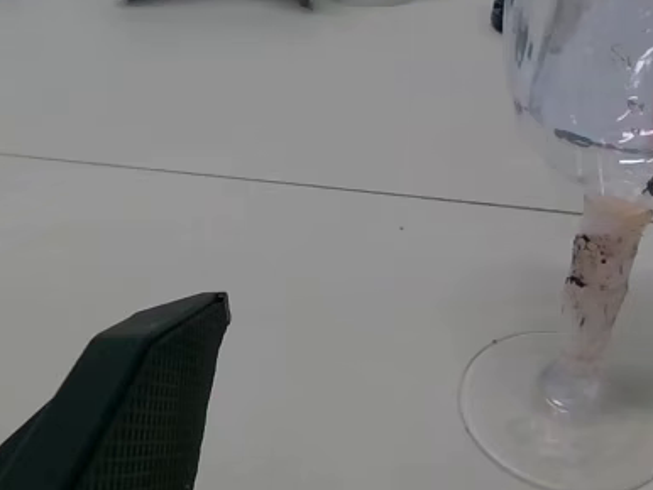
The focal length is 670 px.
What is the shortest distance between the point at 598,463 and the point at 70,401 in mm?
167

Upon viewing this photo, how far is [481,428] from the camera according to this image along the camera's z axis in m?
0.202

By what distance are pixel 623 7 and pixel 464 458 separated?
0.130 meters

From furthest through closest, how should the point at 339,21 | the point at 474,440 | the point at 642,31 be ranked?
the point at 339,21 → the point at 474,440 → the point at 642,31

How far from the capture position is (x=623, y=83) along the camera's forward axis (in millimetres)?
136

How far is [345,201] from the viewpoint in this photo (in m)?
0.316

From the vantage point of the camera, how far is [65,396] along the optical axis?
70 mm

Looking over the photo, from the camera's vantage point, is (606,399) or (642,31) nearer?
(642,31)

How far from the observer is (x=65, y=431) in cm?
6.5

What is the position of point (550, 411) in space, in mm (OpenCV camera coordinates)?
(71, 52, 205)

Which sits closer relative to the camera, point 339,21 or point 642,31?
point 642,31

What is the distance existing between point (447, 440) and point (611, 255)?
75mm

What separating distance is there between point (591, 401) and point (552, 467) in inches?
1.21

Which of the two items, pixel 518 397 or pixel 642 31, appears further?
pixel 518 397

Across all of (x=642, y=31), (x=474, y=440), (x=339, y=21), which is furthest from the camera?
(x=339, y=21)

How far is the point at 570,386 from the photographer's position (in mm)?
209

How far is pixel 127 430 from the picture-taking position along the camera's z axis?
0.068 meters

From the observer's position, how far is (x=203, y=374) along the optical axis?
93 millimetres

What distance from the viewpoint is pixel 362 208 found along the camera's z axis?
1.017 feet

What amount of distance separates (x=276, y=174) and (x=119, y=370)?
0.269 m

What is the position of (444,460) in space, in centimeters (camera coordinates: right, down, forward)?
(3.5, 6.3, 19.4)

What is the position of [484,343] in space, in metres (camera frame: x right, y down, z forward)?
(0.056, 0.035, 0.233)

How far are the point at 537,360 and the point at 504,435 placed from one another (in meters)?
0.036
